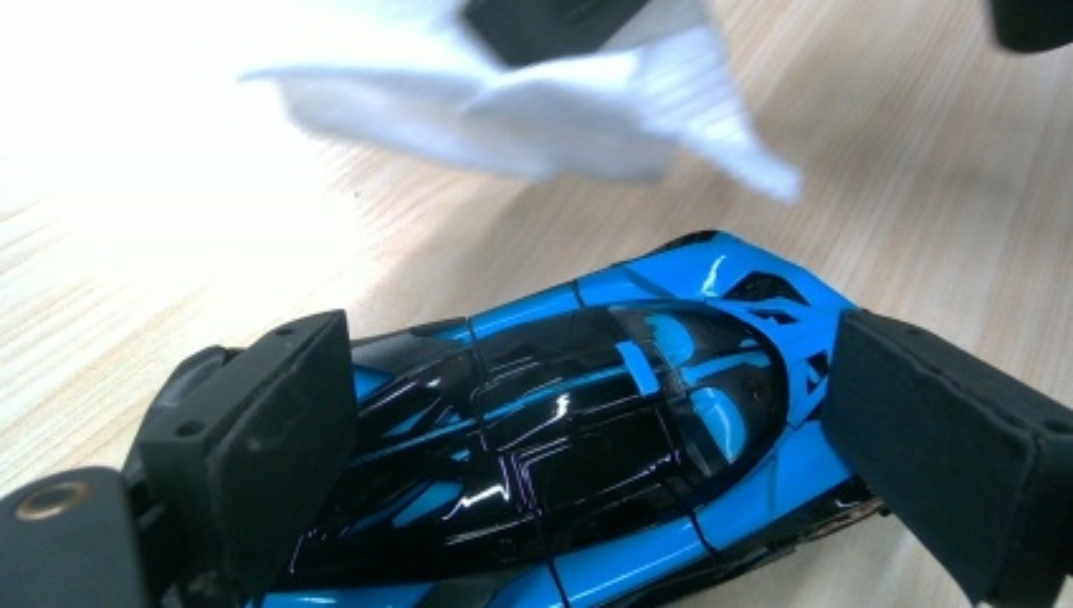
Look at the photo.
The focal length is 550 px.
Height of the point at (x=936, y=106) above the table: 0.0 centimeters.
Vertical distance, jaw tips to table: 2.5 centimeters.
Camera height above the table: 12.2 centimeters.
